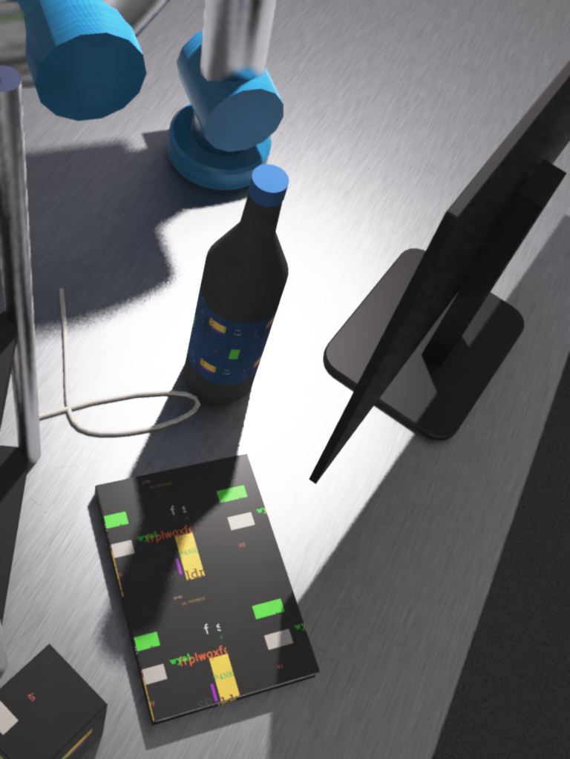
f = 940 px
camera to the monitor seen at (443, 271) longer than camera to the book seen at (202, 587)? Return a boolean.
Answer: false
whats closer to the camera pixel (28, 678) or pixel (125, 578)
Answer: pixel (28, 678)
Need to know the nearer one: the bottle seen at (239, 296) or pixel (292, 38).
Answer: the bottle seen at (239, 296)
